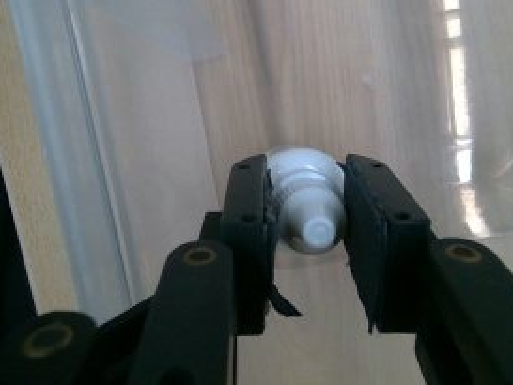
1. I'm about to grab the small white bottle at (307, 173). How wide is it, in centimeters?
Approximately 1.5 cm
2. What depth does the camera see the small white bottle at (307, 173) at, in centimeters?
Approximately 10.2 cm
